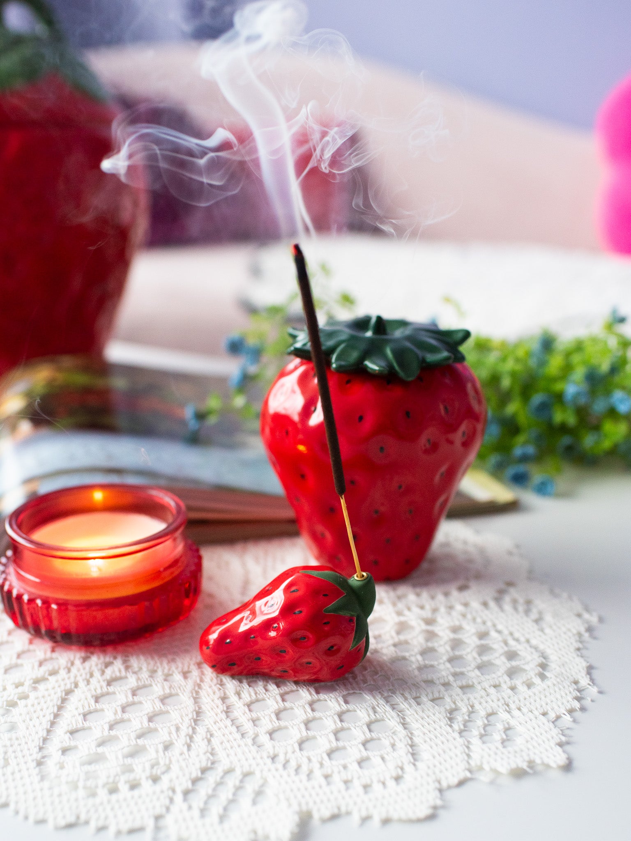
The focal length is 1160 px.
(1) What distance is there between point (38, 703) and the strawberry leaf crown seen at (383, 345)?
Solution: Approx. 19.3 centimeters.
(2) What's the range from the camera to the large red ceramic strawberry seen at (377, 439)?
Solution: Approx. 47.2 centimeters.
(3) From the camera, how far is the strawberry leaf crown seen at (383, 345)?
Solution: Approx. 47.5 centimeters.
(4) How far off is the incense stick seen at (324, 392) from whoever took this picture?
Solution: Approx. 41.8 centimeters.
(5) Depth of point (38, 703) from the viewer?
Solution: Approx. 42.3 centimeters.
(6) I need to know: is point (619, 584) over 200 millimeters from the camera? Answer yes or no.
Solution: Yes.
